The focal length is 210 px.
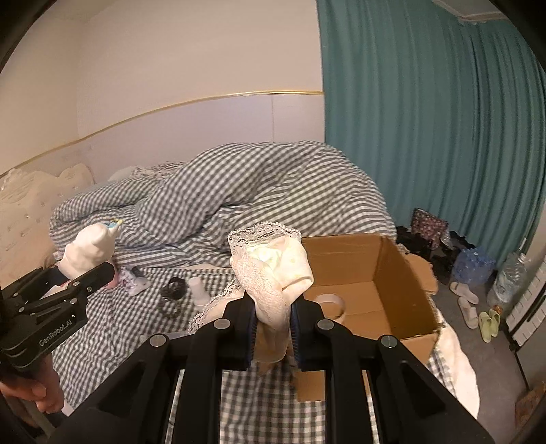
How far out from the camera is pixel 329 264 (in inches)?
19.21

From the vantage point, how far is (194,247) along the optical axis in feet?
2.078

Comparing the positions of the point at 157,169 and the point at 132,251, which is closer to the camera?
the point at 132,251

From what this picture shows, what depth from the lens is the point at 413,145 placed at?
4.315 feet

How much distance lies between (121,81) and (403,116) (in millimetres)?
2168

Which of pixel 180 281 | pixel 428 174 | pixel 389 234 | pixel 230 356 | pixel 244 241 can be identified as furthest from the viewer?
pixel 428 174

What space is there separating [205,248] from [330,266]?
0.380 m

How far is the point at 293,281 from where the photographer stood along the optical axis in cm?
10.3

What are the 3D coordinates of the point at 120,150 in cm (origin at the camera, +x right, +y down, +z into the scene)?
(-119.8, -61.8, 125.0)

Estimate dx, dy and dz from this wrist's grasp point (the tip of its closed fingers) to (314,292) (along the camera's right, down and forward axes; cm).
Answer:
(10.3, 12.1, 37.7)

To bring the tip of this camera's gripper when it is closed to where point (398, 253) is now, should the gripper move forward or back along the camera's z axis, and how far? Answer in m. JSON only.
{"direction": "forward", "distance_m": 0.252}

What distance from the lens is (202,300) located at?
45.8cm

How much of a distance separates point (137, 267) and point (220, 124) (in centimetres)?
102.4

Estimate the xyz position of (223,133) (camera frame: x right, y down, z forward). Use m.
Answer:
(-0.323, -0.627, 1.250)

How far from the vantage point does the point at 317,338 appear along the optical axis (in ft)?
0.232

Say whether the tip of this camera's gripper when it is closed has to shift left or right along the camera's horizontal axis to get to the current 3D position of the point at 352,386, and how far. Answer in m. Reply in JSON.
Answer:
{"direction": "right", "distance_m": 0.021}

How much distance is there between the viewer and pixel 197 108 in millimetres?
1161

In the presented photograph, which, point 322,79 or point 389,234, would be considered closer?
point 389,234

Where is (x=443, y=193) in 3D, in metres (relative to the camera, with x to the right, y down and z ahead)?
(1.617, -0.343, 1.498)

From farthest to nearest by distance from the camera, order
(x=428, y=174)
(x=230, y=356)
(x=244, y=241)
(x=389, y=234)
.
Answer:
(x=428, y=174) > (x=389, y=234) > (x=244, y=241) > (x=230, y=356)

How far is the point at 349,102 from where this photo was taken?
1.180 m

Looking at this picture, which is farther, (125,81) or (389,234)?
(125,81)

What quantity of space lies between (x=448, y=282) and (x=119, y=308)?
6.231 ft

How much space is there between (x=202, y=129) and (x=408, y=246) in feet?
5.989

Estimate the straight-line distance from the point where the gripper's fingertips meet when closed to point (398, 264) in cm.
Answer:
36.0

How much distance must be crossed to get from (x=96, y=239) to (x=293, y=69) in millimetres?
1394

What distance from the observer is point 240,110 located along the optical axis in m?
1.180
